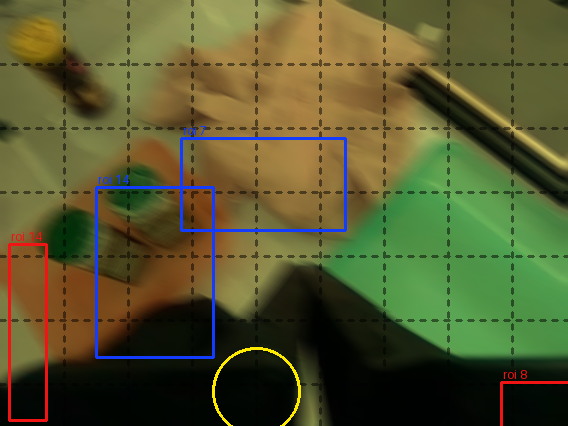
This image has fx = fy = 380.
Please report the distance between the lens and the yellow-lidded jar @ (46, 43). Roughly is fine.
about 357 mm
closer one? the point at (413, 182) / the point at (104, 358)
the point at (104, 358)
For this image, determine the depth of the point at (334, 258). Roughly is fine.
about 363 mm
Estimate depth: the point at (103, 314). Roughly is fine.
about 337 mm
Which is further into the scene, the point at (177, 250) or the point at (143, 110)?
the point at (143, 110)
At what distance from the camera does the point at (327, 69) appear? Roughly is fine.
about 432 mm
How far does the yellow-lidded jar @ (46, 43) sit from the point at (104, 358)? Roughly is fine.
about 297 mm
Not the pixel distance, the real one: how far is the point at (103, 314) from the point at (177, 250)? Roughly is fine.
about 90 mm
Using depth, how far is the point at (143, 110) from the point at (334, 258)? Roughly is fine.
about 284 mm
